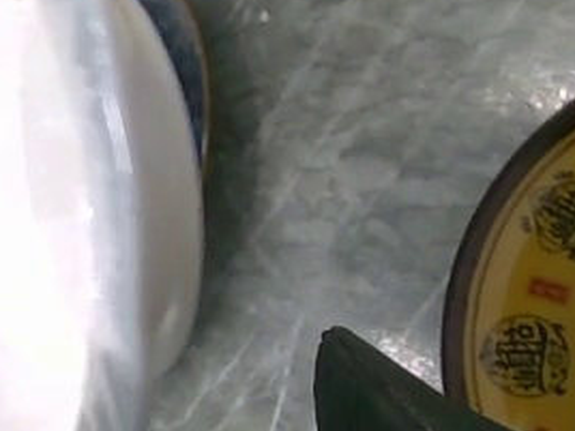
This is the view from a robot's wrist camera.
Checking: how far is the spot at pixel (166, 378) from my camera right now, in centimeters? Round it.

Somewhere near 37 cm.

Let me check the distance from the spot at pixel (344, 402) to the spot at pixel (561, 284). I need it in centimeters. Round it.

Approximately 13 cm.

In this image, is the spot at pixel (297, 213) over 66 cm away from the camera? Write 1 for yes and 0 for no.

0

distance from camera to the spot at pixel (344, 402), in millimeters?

125 mm or so.

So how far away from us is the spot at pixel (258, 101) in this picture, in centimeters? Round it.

It's 35 cm away.

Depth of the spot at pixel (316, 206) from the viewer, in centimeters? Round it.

Roughly 32 cm.

